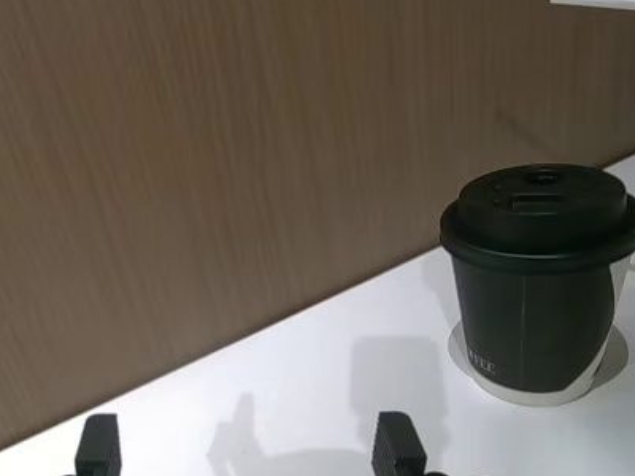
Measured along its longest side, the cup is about 12.0cm.
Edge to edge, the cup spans 8.4cm.
